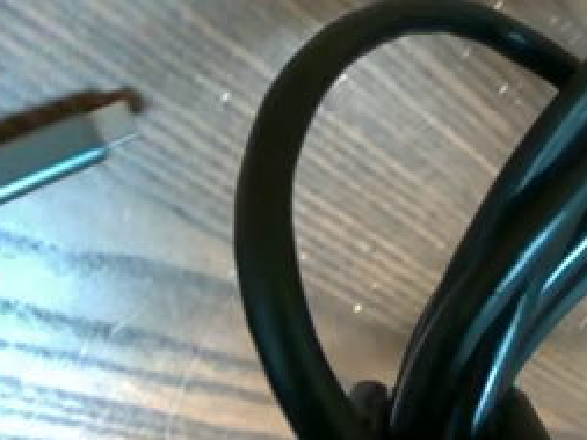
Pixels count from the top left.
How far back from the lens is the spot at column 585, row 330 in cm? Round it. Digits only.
21
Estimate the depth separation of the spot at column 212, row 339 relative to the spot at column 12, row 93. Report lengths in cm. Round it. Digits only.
3
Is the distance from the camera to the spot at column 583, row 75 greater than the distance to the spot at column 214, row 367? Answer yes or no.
no
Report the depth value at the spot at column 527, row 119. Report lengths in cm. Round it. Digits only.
17
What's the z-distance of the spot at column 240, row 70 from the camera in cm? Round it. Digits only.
16
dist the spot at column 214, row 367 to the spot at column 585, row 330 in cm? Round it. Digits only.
10
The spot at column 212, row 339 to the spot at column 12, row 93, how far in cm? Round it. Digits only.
7
